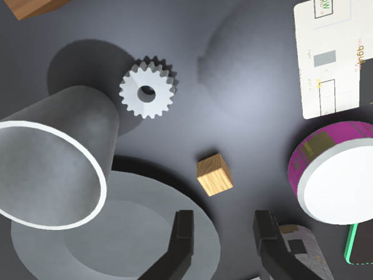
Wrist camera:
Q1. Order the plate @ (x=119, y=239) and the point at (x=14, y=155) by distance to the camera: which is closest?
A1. The point at (x=14, y=155) is closer to the camera.

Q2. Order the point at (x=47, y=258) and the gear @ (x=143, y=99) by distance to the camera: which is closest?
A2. The gear @ (x=143, y=99) is closer to the camera.

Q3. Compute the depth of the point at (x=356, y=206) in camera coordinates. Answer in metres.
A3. I'd say 0.225 m.

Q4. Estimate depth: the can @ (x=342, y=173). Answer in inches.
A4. About 8.2 in.

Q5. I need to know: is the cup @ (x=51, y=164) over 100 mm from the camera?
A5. Yes

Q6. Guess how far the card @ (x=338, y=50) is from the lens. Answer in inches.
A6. 7.8 in.

